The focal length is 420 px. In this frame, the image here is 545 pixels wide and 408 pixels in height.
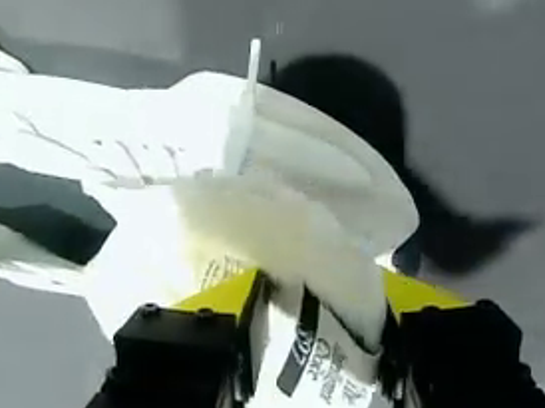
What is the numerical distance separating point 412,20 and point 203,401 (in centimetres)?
17.2

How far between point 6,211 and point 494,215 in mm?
275

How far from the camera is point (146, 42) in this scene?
186 mm

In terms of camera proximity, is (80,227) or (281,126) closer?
(281,126)

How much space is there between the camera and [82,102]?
0.631 feet

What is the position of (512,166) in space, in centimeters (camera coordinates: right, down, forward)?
(11.9, -1.5, 18.6)

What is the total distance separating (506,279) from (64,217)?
244 millimetres

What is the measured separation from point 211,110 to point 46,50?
102mm

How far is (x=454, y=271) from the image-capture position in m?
0.204

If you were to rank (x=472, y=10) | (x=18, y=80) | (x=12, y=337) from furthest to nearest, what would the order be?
(x=12, y=337) > (x=18, y=80) > (x=472, y=10)

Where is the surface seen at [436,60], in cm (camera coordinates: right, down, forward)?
(7.5, -6.4, 17.5)

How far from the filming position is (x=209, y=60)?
0.609 feet

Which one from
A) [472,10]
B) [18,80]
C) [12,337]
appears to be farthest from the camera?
[12,337]

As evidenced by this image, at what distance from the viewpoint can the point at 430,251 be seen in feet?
0.663

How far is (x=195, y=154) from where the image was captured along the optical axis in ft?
0.623

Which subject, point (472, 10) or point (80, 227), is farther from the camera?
point (80, 227)

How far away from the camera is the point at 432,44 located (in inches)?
6.82

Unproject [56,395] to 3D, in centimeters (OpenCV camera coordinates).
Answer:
(-16.1, 15.0, 26.4)

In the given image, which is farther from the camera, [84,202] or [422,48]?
[84,202]

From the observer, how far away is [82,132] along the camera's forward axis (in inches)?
7.73

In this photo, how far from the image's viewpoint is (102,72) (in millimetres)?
192

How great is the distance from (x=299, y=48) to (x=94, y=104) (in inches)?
4.10

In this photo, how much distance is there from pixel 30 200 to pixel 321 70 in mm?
178
